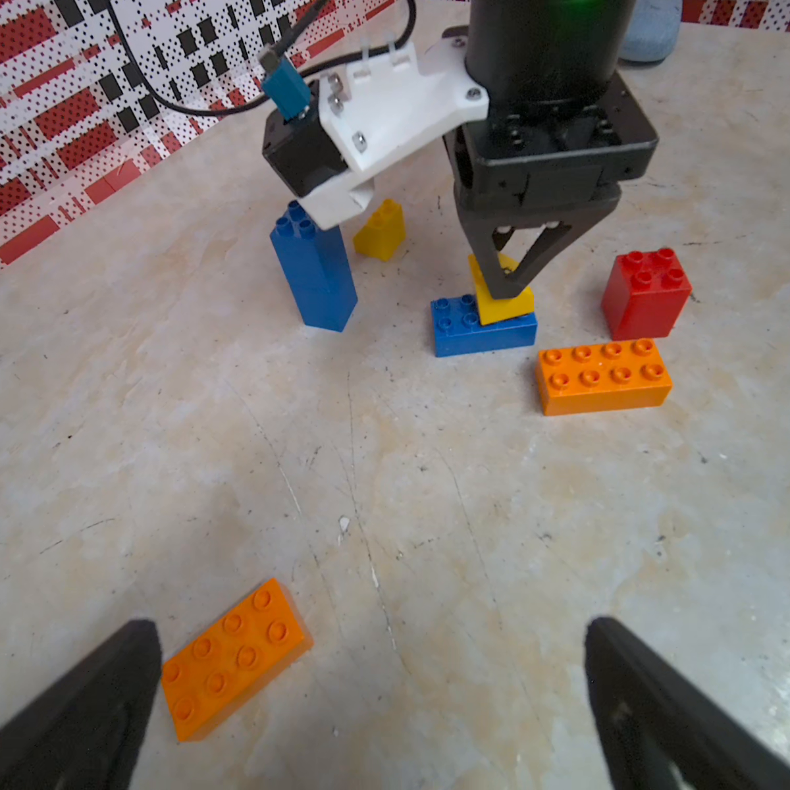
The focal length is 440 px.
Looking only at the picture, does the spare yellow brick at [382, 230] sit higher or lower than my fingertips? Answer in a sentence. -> The spare yellow brick at [382, 230] is higher in the picture.
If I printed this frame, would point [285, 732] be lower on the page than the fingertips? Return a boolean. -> True.
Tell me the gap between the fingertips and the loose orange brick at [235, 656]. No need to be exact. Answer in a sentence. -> Measured from the fingertips, the loose orange brick at [235, 656] is 14 cm away.
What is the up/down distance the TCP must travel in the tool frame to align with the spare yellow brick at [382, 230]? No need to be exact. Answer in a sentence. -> The up/down offset of the spare yellow brick at [382, 230] from the tool axis, in the gripper's own frame, is 4 cm up.
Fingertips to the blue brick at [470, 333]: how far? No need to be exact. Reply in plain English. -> Straight-line range from the fingertips to the blue brick at [470, 333]: 21 cm.
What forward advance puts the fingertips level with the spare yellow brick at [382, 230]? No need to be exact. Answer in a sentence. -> The remaining forward travel before the fingers are even with the spare yellow brick at [382, 230] is 29 cm.
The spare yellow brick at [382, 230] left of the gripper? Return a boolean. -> false
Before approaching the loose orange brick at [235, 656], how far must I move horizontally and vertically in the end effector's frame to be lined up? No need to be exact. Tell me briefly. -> You'd move 6 cm left and 10 cm down.
